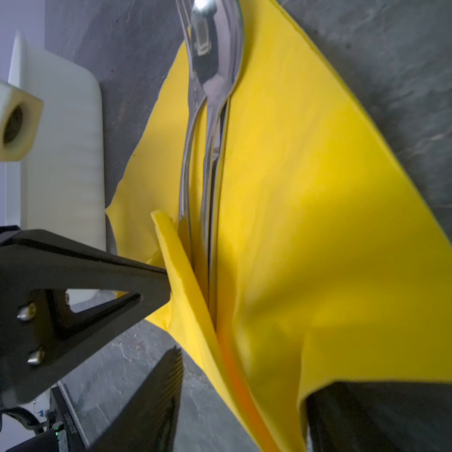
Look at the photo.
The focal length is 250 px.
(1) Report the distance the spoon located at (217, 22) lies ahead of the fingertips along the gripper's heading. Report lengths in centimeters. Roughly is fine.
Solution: 7 centimetres.
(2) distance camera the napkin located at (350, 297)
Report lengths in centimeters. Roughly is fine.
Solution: 8 centimetres.
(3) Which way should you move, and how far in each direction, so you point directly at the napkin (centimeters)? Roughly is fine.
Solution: Right: 4 centimetres / up: 3 centimetres.
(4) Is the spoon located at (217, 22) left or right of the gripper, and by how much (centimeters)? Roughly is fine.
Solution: Left: 1 centimetre.
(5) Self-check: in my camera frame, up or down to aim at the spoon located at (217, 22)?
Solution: Up.
